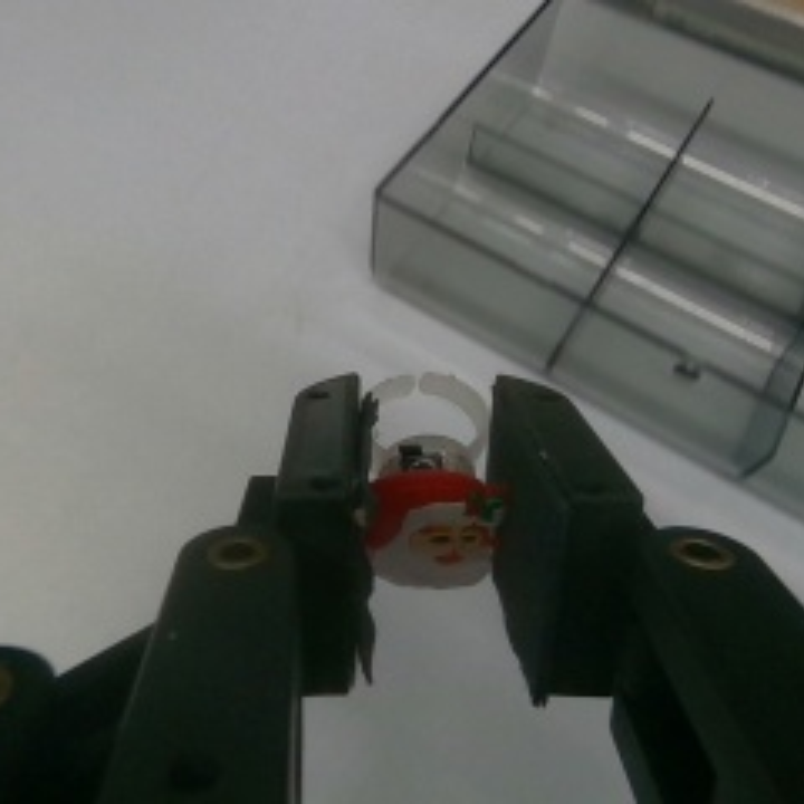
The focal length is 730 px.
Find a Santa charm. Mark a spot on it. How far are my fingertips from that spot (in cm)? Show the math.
Where the fingertips would meet: pixel (411, 444), depth ≈ 11.2 cm
Santa charm: pixel (430, 524), depth ≈ 8.8 cm
Forward = object depth − fingertip depth = 8.8 − 11.2 = -2.4 cm
Right of the fingertips ≈ 0.0 cm
Down from the fingertips ≈ 0.8 cm
Distance = √(forward² + right² + down²) = √((-2.4)² + 0.0² + 0.8²) = 2.5 cm
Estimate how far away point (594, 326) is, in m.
0.182
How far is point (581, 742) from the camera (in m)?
0.174
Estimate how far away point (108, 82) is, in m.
0.274
